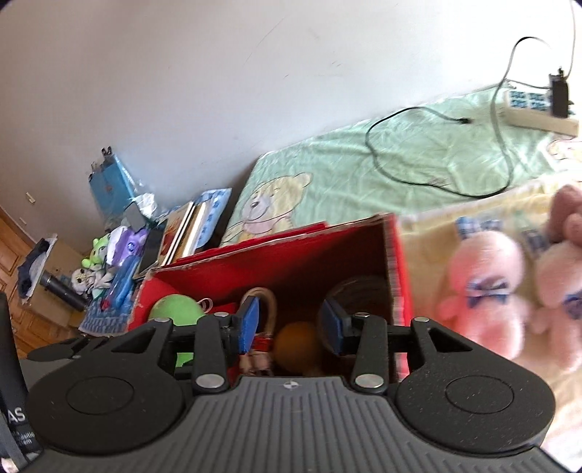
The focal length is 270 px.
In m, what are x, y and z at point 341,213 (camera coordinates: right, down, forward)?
(0.074, -0.033, 0.406)

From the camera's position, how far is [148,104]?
1.936 feet

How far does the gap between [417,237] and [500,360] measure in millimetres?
280

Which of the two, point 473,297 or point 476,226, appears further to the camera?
point 476,226

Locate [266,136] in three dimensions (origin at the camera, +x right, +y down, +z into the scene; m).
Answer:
(-0.065, -0.245, 0.639)

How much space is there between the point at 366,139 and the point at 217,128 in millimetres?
374

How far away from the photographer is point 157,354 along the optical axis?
0.063 m

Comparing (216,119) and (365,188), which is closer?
(365,188)

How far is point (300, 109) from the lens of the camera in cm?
56.6

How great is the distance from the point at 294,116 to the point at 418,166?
1.052 feet

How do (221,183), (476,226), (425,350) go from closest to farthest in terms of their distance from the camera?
(425,350), (476,226), (221,183)

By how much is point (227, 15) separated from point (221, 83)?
167 mm

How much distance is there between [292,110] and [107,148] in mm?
629

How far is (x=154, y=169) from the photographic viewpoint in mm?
769

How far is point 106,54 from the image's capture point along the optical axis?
463 mm

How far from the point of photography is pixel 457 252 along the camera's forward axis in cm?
21.6

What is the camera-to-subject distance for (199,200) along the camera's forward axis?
27.73 inches

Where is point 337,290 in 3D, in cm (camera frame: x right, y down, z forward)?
(4.3, 5.3, 25.4)

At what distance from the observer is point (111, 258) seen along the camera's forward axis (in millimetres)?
680

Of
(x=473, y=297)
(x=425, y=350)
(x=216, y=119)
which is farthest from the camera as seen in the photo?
(x=216, y=119)

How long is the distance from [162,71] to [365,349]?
70.5cm

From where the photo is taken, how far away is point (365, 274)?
0.245m

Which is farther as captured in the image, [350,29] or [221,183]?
[221,183]
